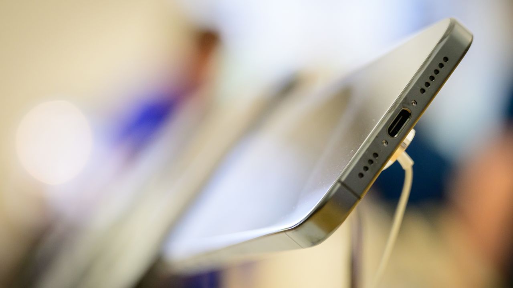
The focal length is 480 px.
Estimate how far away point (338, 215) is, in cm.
13.2
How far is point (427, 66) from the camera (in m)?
0.135
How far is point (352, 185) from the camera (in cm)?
13.3
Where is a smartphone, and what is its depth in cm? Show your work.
Position in the image: (315, 157)
Edge pixels: (174, 267), (467, 31)
Size in pixels = √((467 - 174)² + (267 - 31)²) = 376 px
Physical size ≈ 12.3 cm
Depth = focal length × physical size / size in pixels = 480 × 12.3 / 376 = 15.7 cm
